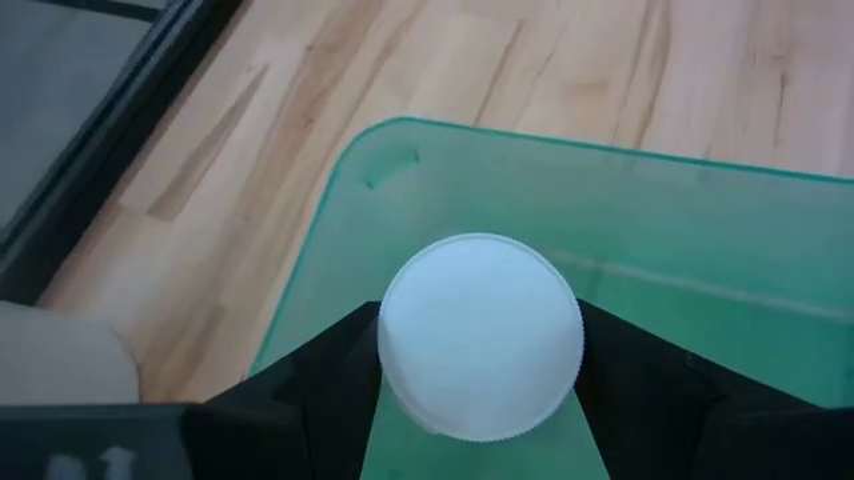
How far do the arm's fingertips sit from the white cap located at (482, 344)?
0.018 metres
